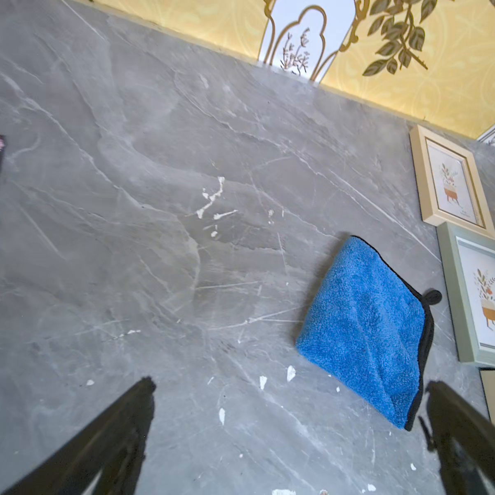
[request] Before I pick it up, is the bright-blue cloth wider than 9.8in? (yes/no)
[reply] No.
